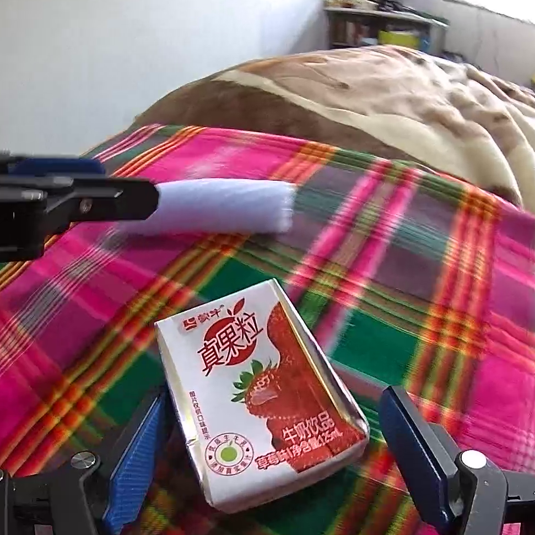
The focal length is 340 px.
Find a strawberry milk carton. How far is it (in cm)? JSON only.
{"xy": [270, 421], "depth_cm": 10.3}
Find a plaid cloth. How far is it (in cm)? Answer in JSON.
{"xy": [423, 284], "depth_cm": 17.7}
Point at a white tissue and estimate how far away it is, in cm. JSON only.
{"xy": [203, 204], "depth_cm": 19.6}
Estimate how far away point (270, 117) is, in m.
0.436
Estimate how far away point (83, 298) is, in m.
0.186
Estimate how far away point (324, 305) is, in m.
0.172
